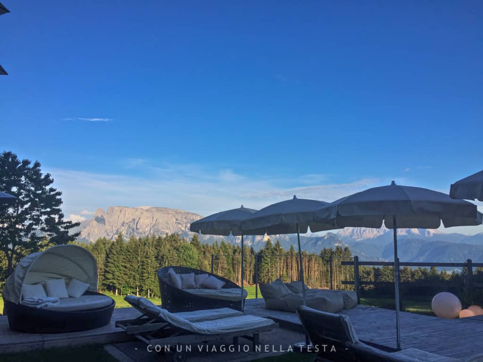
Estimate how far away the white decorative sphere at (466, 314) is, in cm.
740.2
